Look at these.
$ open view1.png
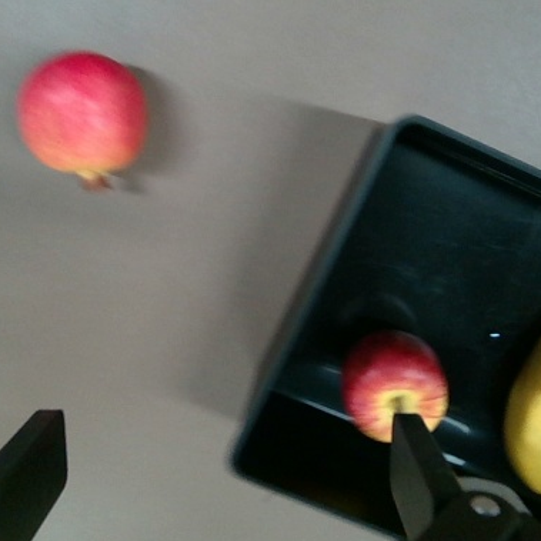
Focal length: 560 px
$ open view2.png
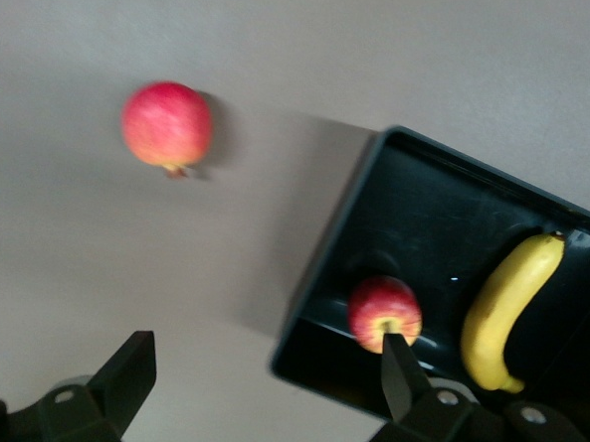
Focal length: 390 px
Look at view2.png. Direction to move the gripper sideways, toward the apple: right.
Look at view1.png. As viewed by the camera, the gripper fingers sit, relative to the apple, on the left.
